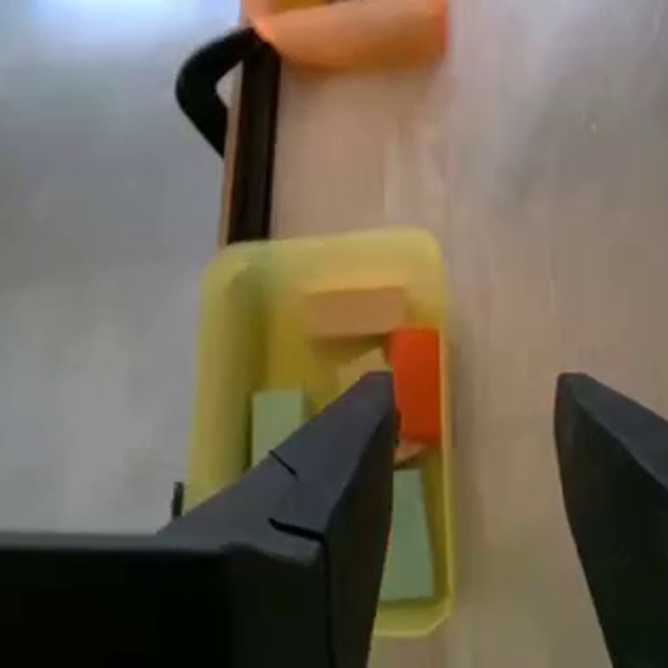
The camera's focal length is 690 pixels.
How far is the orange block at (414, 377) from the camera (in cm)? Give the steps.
Physical size: about 6.2 cm
Endpoints: (414, 326), (414, 447)
Size in pixels = 447 - 326 = 121 px
Distance = focal length * physical size / size in pixels = 690 * 6.2 / 121 = 35.4 cm
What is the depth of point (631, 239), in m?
0.380
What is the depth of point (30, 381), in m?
1.457
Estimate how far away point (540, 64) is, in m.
0.430
